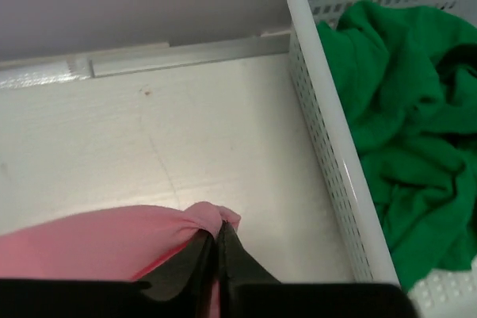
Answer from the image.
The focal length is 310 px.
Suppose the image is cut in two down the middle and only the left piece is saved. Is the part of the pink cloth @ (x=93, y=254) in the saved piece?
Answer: yes
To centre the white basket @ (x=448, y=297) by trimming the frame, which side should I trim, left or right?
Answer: left
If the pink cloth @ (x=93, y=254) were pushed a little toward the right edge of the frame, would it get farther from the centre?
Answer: no
